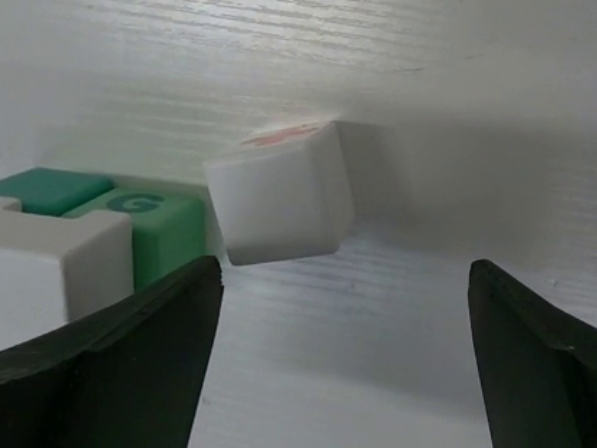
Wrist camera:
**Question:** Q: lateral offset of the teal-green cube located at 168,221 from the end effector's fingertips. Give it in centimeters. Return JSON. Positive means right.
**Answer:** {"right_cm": -4.9}

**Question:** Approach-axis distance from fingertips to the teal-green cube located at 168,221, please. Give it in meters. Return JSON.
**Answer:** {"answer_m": 0.015}

